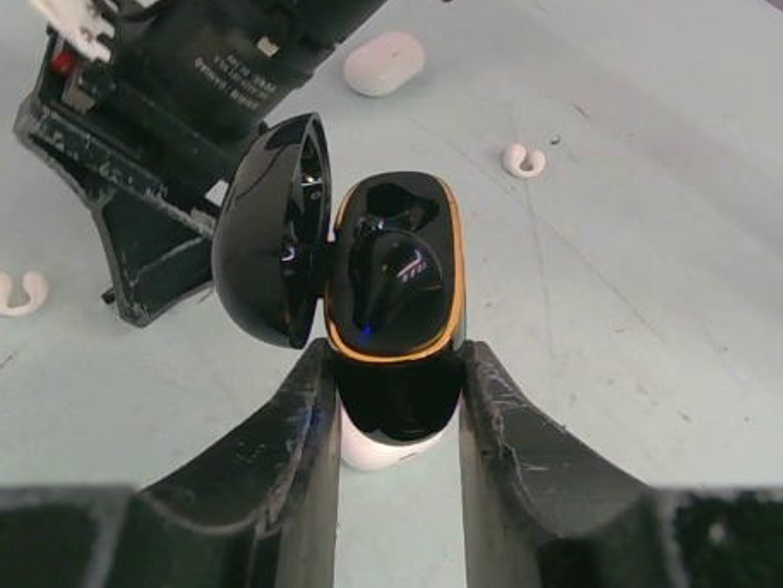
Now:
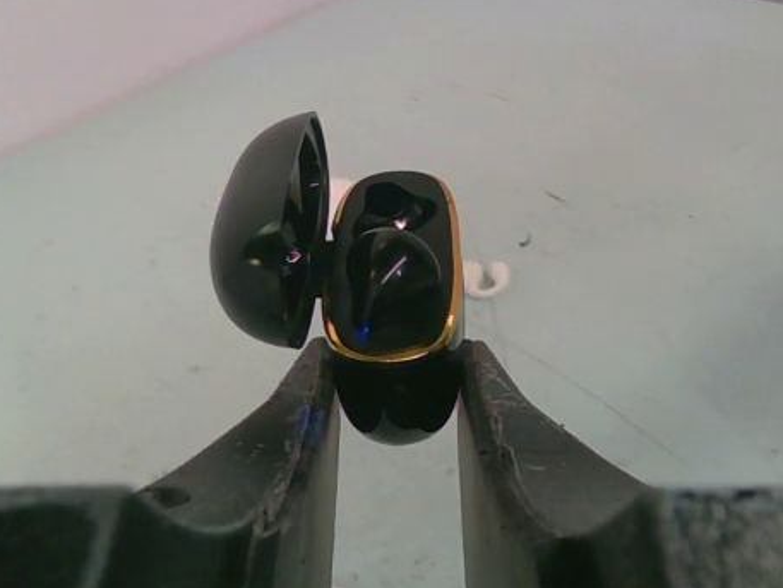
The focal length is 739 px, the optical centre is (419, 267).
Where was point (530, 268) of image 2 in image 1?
[558, 164]
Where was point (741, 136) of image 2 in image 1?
[731, 108]
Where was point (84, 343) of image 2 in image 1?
hidden
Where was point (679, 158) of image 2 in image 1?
[682, 111]
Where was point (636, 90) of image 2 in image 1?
[654, 40]
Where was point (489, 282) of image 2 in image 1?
[525, 165]
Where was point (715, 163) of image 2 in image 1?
[709, 124]
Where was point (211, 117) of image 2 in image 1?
out of view
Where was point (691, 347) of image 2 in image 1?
[676, 260]
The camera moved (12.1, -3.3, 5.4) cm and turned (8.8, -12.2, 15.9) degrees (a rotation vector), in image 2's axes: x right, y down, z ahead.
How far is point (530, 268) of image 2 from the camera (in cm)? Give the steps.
Same point in image 1: (558, 164)
Lens distortion: small
Without the rotation = (558, 164) rotated by (-8.8, 12.2, -15.9) degrees = (705, 216)
Shift in x = 705 - 530 = 175 px
Pixels from centre = 705 - 419 = 286 px
Depth = (focal length × move right - pixels from centre × move ahead) / shift = (739 × 12.1 - 286 × 5.4) / 175 = (8941.9 - 1544.4) / 175 = 7397.5 / 175 = 42.3 cm
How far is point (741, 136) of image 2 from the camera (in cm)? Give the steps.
Same point in image 1: (731, 108)
Lens distortion: small
Without the rotation = (731, 108) rotated by (-8.8, 12.2, -15.9) degrees = (875, 103)
Shift in x = 875 - 741 = 134 px
Pixels from centre = 875 - 419 = 456 px
Depth = (focal length × move right - pixels from centre × move ahead) / shift = (739 × 12.1 - 456 × 5.4) / 134 = (8941.9 - 2462.4) / 134 = 6479.5 / 134 = 48.4 cm
